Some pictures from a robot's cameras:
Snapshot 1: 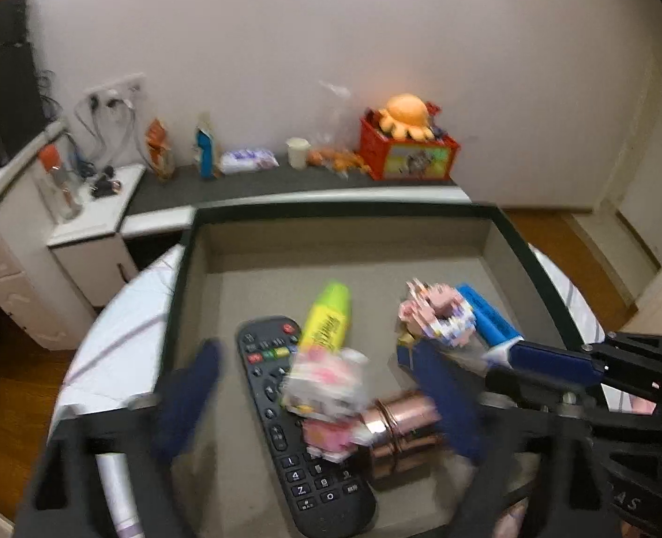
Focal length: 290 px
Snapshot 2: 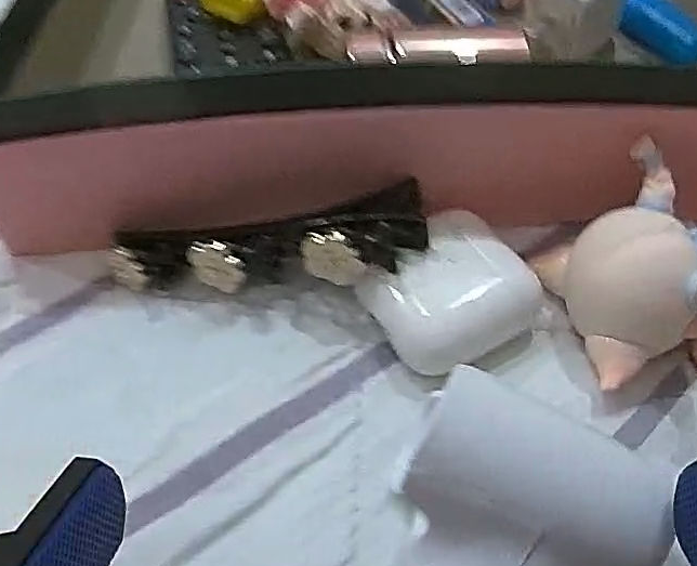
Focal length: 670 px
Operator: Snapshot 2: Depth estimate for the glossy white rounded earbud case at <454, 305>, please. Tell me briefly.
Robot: 6.4 inches.
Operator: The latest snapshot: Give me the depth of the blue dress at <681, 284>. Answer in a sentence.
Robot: That's 5.9 inches.
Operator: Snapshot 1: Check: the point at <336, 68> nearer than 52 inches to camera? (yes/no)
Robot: Yes.
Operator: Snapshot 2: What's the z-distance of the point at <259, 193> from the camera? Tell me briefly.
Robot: Approximately 7.3 inches.
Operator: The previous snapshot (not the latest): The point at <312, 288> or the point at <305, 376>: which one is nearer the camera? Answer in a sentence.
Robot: It's the point at <305, 376>.
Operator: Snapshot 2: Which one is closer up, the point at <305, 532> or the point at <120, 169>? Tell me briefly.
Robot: Should be the point at <305, 532>.
